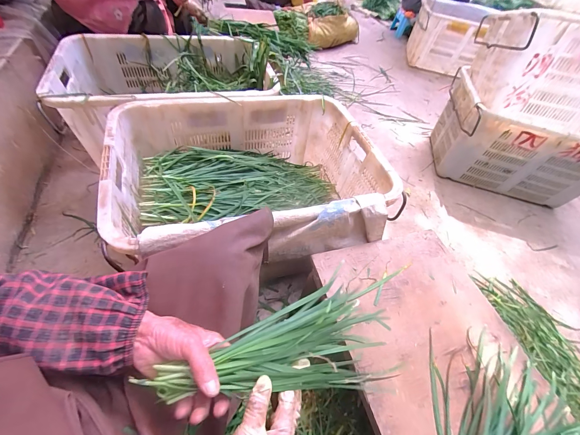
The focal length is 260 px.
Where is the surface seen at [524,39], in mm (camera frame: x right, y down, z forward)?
(761, -577, 839)

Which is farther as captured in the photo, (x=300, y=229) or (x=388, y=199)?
(x=388, y=199)

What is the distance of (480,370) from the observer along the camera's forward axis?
1.590 feet

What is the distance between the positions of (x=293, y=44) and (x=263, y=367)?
4.131 feet

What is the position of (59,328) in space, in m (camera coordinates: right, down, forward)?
(-0.276, 0.133, 0.310)

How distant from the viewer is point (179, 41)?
38.50 inches

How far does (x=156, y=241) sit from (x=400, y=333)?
49.3cm

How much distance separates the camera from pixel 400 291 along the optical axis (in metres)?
0.569

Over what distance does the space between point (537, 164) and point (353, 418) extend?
117.8 cm

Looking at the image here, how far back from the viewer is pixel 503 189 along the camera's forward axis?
3.857 feet

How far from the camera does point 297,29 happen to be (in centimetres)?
181.5

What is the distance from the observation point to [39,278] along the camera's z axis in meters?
0.336

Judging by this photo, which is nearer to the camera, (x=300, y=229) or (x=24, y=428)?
(x=24, y=428)

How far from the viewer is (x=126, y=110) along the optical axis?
691 millimetres

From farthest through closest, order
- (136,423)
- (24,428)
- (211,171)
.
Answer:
(211,171), (136,423), (24,428)

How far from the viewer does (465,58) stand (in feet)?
6.253

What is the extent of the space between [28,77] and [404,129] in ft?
5.486

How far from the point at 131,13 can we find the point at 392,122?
132.4 centimetres

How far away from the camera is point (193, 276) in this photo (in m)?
0.401

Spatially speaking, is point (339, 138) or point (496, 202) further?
point (496, 202)

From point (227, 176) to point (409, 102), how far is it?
146.5 centimetres

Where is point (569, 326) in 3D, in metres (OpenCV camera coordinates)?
(0.924, 0.359, 0.854)

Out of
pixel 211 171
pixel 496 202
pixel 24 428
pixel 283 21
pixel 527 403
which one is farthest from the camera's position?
pixel 283 21
